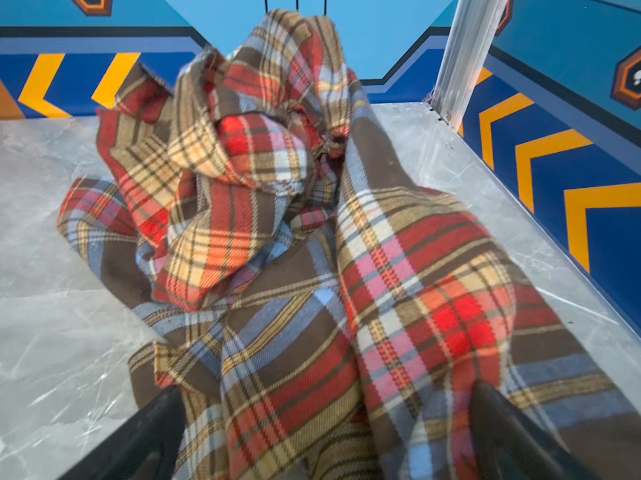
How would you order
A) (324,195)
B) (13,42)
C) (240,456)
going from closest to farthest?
(240,456) → (324,195) → (13,42)

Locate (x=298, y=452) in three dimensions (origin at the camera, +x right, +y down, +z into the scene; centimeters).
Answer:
(-0.8, 7.7, 11.5)

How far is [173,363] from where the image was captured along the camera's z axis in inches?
5.70

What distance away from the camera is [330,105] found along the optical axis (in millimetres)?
156

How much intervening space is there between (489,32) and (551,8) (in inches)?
3.34

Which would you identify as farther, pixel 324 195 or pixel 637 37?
pixel 637 37

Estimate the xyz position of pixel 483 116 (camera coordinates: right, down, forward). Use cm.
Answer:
(23.1, -16.4, 40.2)

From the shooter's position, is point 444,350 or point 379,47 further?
point 379,47

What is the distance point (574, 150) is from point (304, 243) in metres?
0.310

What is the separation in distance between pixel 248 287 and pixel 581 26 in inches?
14.63

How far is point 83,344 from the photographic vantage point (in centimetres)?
18.3

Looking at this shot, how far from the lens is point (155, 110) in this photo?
0.163m

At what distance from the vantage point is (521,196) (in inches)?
14.04

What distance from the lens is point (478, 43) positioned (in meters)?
0.380

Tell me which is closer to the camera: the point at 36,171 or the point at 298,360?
the point at 298,360

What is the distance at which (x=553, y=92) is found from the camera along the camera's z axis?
29.8 cm

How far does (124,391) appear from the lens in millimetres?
167

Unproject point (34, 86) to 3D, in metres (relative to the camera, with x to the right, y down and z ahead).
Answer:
(-0.354, -0.178, 0.366)

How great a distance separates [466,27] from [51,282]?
1.677ft

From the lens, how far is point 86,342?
184 millimetres

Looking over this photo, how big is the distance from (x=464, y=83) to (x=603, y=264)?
0.930 ft

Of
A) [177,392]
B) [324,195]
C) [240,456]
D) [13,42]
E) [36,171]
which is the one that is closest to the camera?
[177,392]

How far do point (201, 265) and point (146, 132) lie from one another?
0.290 ft
